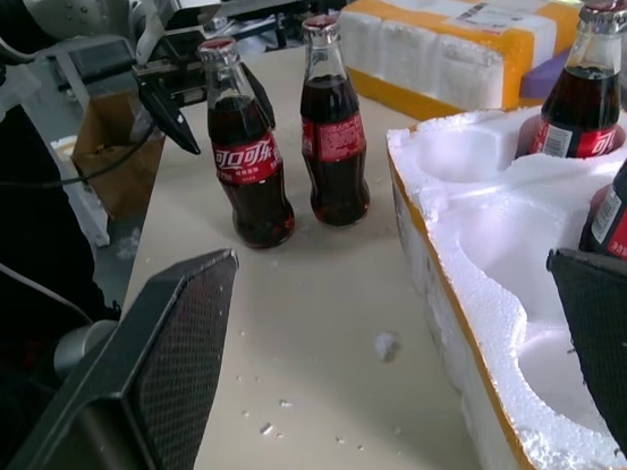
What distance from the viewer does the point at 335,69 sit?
1.107 feet

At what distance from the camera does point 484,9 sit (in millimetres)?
507

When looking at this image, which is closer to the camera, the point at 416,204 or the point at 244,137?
the point at 416,204

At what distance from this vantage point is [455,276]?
0.764 feet

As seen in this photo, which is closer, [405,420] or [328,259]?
[405,420]

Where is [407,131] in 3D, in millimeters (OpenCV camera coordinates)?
(70, -76, 332)

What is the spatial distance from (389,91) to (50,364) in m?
0.51

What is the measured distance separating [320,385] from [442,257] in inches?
4.81

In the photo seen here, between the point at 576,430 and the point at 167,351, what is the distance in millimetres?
169

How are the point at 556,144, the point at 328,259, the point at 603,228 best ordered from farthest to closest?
the point at 328,259
the point at 556,144
the point at 603,228

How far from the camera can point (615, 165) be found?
0.28 m

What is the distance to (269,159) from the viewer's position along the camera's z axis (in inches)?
13.86

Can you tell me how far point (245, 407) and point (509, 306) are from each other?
17.9 centimetres

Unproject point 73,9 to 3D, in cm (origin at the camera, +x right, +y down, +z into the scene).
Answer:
(-20.1, -19.0, 38.1)

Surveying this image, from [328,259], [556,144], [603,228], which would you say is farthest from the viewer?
[328,259]

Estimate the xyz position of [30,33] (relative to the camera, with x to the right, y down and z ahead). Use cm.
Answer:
(-25.1, -17.9, 40.4)

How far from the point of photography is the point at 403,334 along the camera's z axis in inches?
12.44

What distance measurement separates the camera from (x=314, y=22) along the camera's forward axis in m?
0.33

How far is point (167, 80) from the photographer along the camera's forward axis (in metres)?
0.39

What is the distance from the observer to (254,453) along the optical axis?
0.27 meters

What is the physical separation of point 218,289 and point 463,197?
22.1 cm

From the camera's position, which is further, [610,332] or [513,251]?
[513,251]

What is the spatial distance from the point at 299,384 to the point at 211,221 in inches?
8.12
